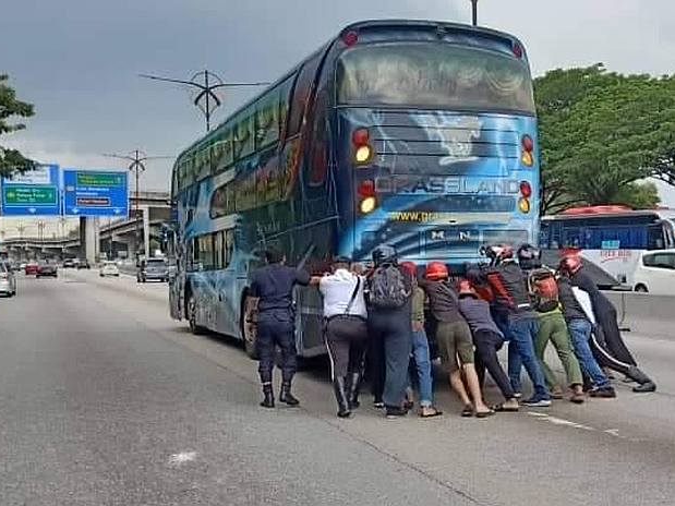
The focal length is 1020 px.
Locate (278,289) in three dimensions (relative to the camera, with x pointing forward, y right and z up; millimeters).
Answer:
(10649, -616, -382)

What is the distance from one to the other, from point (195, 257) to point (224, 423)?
9889 millimetres

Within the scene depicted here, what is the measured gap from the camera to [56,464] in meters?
7.95

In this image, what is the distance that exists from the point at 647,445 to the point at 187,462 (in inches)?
146

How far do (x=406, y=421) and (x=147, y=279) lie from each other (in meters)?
53.9

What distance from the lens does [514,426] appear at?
929 centimetres

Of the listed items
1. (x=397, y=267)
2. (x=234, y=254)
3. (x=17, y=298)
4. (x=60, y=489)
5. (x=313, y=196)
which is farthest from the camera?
(x=17, y=298)

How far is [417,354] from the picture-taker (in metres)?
10.2

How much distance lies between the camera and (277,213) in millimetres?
13376

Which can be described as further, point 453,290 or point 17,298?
point 17,298

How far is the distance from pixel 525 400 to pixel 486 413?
36.8 inches

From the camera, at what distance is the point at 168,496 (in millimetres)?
6783

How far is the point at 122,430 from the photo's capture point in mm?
9449

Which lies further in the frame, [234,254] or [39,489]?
[234,254]

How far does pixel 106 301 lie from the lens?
36.8 m

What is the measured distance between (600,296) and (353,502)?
564 centimetres

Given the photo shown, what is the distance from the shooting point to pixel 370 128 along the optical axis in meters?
11.2

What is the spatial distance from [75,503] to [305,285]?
14.7 ft

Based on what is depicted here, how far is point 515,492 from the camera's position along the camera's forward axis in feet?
22.1

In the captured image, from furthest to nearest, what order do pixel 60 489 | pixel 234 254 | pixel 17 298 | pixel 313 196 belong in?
1. pixel 17 298
2. pixel 234 254
3. pixel 313 196
4. pixel 60 489

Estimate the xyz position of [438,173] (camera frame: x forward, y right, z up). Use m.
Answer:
(11.47, 1.14, 0.89)

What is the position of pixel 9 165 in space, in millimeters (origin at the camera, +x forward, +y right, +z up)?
(44586, -14377, 3846)

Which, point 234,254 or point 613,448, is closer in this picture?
point 613,448
